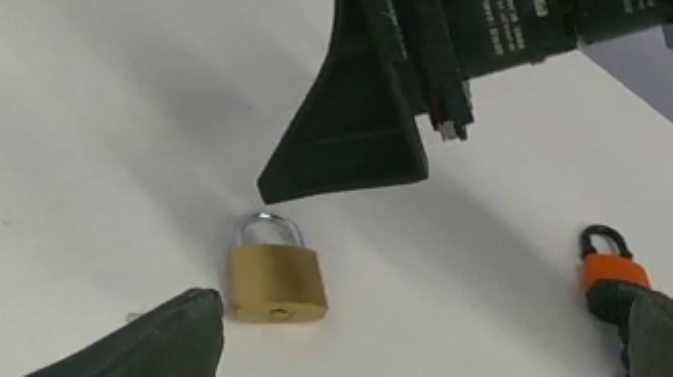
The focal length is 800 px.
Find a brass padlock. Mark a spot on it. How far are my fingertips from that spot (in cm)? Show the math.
Where the fingertips would meet: at (421, 307), depth ≈ 14.9 cm
Brass padlock: at (275, 277), depth ≈ 41.0 cm
Ahead = object depth - fingertip depth = 41.0 - 14.9 = 26.1 cm
Right of the fingertips ≈ -8.1 cm
Down from the fingertips ≈ 1.7 cm
Total distance = √(ahead² + right² + down²) = √(26.1² + (-8.1)² + 1.7²) = 27.4 cm
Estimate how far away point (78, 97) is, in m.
0.474
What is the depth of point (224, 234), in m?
0.440
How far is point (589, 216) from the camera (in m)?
0.570
